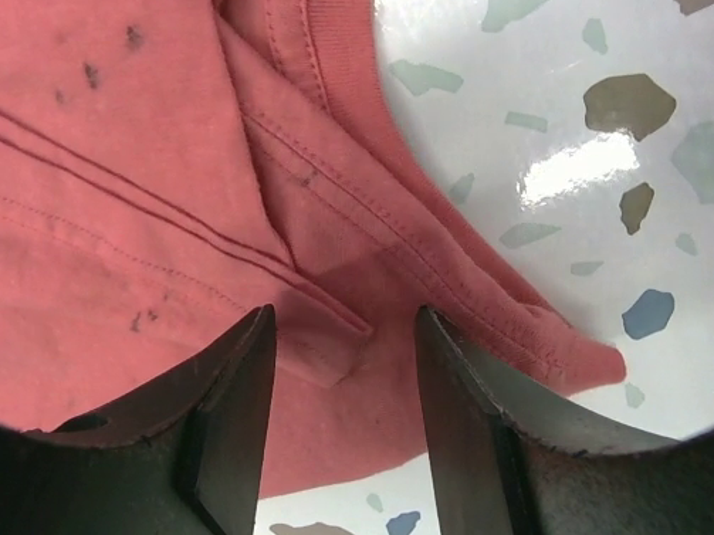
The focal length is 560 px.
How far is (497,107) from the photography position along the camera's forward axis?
141 millimetres

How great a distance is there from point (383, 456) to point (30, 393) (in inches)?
4.96

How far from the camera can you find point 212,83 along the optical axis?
13.4 cm

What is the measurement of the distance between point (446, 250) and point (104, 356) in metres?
0.118

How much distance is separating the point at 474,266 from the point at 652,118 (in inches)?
2.23

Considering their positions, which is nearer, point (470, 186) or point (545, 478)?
point (545, 478)

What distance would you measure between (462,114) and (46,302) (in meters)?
0.131

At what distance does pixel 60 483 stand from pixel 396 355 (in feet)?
0.385

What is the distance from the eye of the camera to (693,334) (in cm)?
15.5

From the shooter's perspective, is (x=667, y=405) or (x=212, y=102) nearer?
(x=212, y=102)

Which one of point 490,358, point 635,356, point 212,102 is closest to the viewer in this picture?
point 490,358

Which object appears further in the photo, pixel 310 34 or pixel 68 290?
pixel 68 290

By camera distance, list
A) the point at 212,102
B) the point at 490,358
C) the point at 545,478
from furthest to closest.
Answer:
the point at 212,102
the point at 490,358
the point at 545,478

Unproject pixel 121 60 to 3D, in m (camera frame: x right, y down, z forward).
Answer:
(-0.058, -0.051, 0.136)

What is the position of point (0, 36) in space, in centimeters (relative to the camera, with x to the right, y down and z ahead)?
(-9.2, -6.0, 14.0)

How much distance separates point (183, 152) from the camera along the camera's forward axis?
0.467 feet

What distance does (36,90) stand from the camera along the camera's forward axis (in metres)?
0.144

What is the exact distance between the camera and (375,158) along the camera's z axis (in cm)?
14.4

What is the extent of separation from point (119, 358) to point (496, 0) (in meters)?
0.153

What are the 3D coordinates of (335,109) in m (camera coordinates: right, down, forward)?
(-0.006, -0.041, 0.144)

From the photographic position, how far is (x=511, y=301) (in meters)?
0.140

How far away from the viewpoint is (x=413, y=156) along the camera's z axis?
14.8 centimetres

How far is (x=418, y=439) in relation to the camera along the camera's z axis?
0.544 ft
